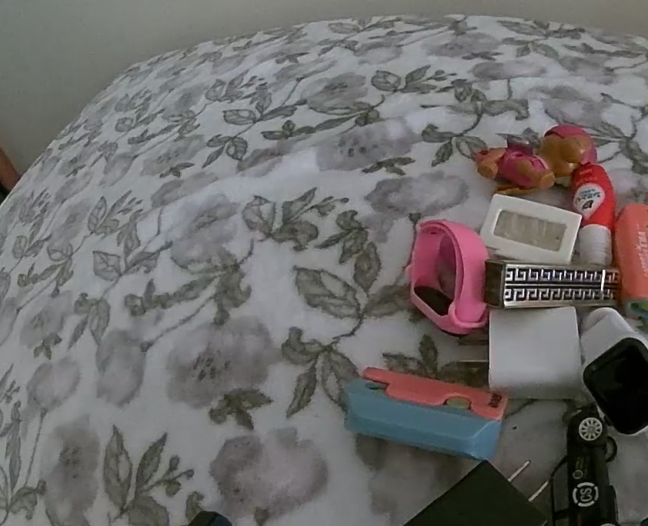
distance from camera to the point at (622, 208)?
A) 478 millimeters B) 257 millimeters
B) 257 millimeters
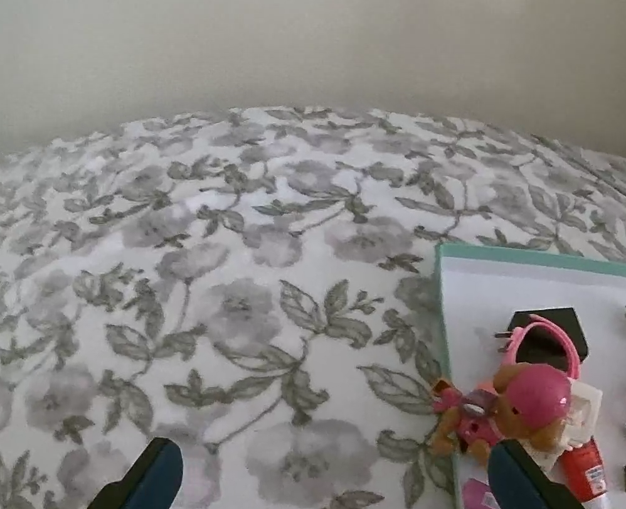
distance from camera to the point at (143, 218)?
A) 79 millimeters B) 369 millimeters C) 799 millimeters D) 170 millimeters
B) 369 millimeters
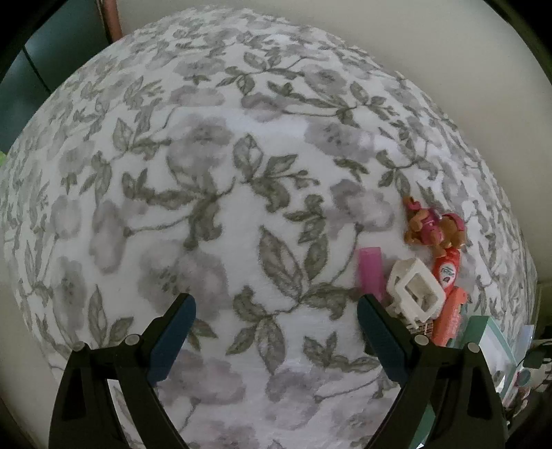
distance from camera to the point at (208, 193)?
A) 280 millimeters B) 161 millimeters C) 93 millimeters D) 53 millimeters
B) 161 millimeters
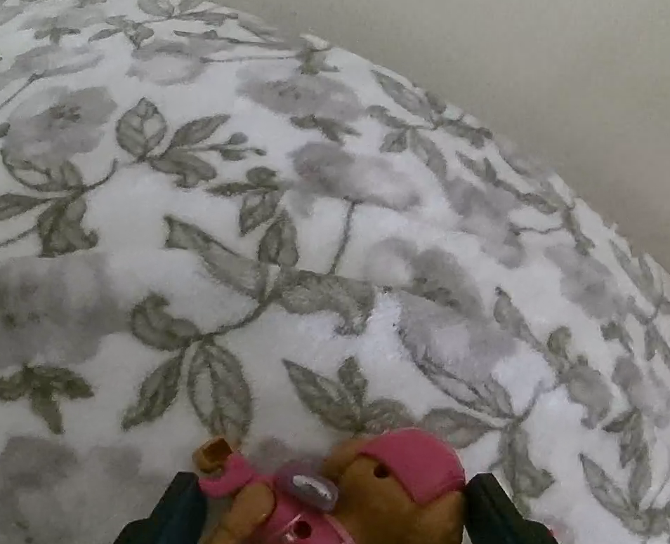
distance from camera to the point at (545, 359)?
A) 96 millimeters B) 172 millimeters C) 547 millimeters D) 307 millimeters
B) 172 millimeters
